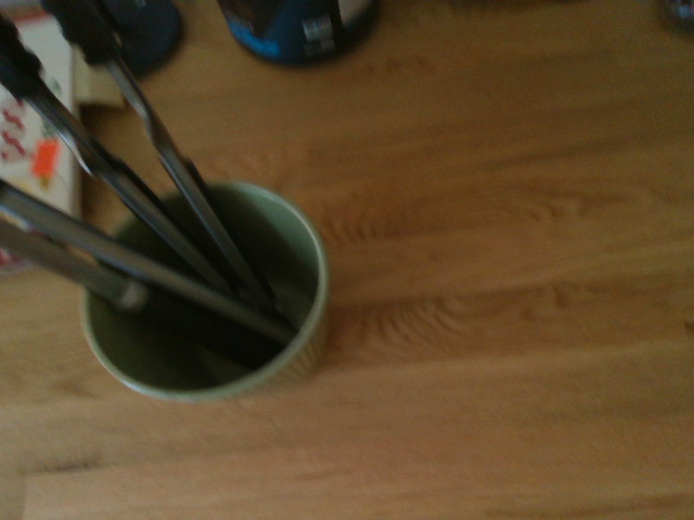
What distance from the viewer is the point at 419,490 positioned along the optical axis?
1.242ft

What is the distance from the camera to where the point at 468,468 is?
1.246ft

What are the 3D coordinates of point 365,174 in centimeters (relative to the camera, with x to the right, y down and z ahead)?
(1.2, -5.6, 46.4)

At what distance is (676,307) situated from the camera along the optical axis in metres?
0.403

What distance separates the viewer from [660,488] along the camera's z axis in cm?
36.7

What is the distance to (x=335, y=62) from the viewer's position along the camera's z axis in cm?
50.4

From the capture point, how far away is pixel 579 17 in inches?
19.51

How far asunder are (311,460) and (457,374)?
0.101 metres

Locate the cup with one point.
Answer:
(207, 314)

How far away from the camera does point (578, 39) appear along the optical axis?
1.601ft

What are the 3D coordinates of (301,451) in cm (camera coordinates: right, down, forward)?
(-2.8, 11.8, 39.5)

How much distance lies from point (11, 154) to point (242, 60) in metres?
0.181

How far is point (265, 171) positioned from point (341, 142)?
59 millimetres

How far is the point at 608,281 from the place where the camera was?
1.357 ft

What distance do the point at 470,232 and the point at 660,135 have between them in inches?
5.77
